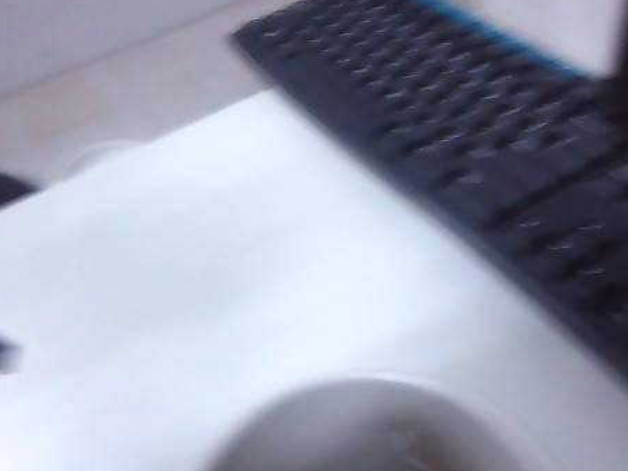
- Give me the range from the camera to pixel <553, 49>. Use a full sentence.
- The distance from the camera to pixel <553, 49> comes out to 529 mm.
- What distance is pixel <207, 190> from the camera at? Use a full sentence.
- The range from the camera to pixel <207, 190> is 403 mm.
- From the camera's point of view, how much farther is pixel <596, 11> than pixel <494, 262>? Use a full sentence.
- The depth of pixel <596, 11> exceeds that of pixel <494, 262> by 169 mm.
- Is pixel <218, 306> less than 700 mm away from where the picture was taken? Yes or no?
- yes
